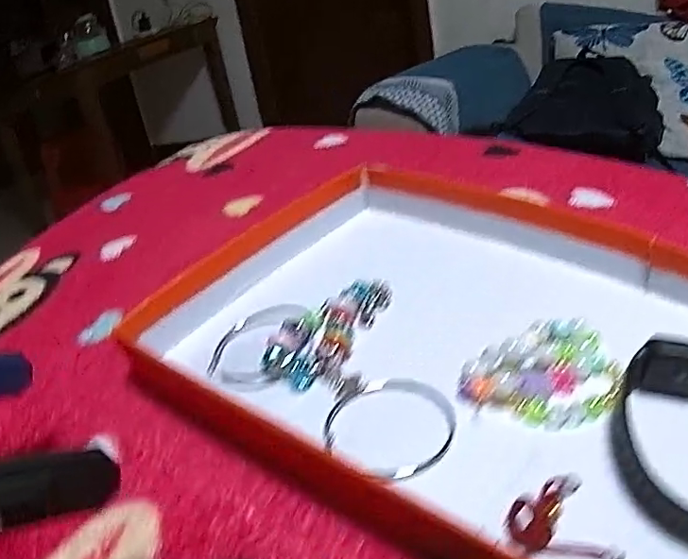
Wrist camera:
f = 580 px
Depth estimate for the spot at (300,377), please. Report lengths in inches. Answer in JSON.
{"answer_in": 9.8}

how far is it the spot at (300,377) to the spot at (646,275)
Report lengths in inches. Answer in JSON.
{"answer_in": 7.1}

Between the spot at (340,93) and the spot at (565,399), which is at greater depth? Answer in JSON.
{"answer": "spot at (340,93)"}

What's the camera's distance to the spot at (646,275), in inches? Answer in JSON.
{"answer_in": 10.6}

